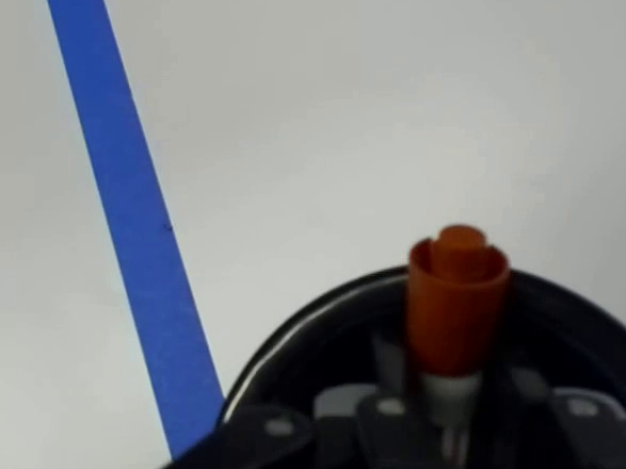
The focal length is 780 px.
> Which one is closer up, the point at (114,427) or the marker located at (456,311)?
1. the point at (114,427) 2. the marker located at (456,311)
2.
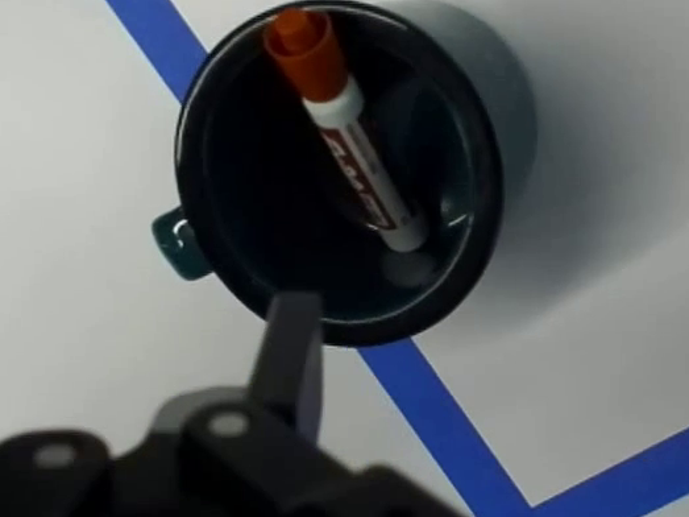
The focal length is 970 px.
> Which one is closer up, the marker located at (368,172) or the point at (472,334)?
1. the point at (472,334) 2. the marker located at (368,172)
2.
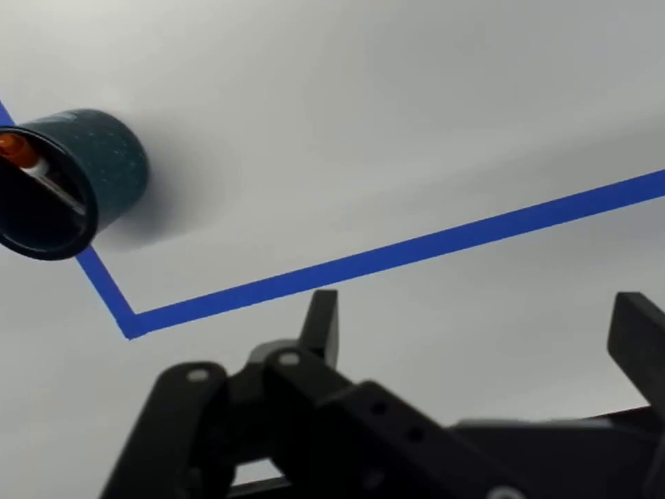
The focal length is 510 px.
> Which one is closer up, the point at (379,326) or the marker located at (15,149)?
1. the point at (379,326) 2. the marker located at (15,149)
2.
